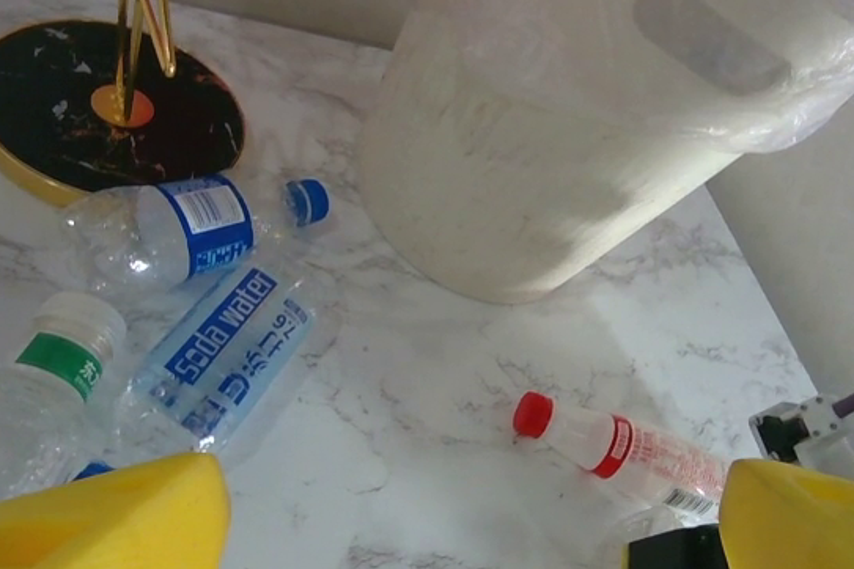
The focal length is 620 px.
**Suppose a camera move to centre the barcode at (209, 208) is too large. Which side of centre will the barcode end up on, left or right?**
right

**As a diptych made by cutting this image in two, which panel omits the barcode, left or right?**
right

